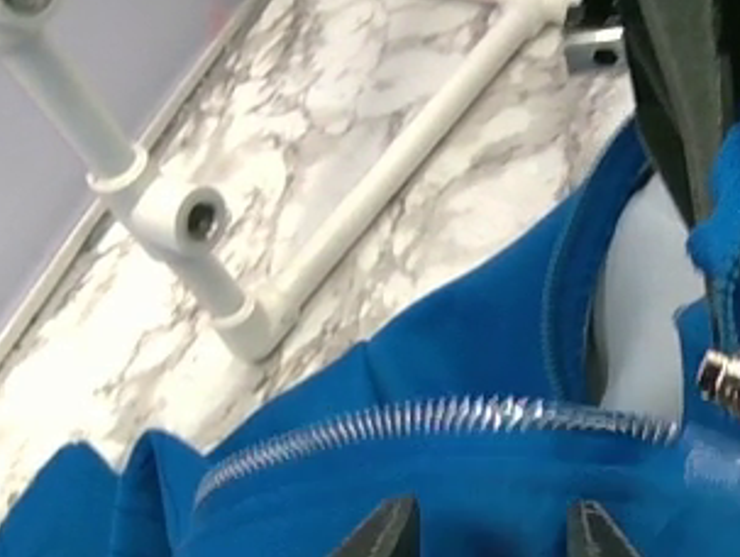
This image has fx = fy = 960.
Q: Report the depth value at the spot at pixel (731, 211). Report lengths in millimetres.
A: Around 157 millimeters.
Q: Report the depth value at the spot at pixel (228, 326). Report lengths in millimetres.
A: Around 619 millimeters.
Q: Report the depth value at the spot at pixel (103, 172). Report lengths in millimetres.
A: Around 524 millimeters.
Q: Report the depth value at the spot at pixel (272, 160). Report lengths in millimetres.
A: Around 789 millimeters.
